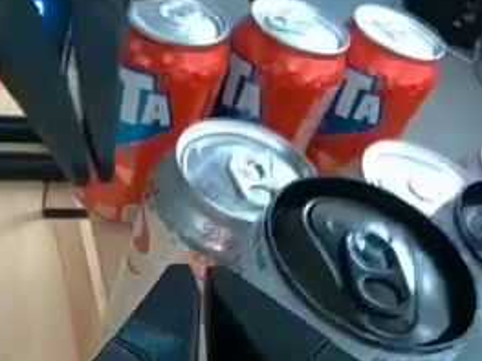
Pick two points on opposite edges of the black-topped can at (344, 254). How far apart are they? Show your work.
Actual size ~ 5.2 cm
Edges: (271, 202), (462, 338)
Size in the image = sqrt((462 - 271)**2 + (338 - 202)**2) = 234 px
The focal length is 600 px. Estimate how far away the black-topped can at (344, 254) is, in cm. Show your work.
Distance from the camera = focal length * actual size / size in the image = 600 * 5.2 / 234 = 13.3 cm
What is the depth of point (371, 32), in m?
0.32
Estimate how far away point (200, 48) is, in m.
0.27
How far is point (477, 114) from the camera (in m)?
2.70
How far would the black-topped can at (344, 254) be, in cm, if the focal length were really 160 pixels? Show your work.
Distance from the camera = focal length * actual size / size in the image = 160 * 5.2 / 234 = 3.6 cm
